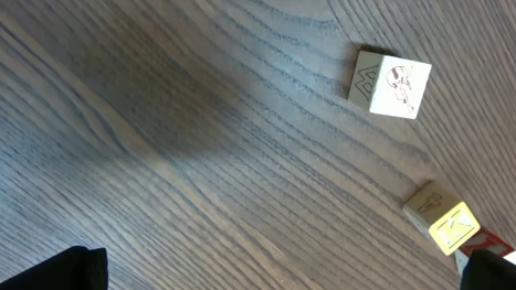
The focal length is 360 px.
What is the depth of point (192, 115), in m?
0.199
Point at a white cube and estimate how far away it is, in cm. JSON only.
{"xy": [388, 84], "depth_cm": 18.7}
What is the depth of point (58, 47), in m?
0.174
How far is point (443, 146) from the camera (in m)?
0.245
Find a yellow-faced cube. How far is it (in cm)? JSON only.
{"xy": [438, 212], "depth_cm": 22.8}
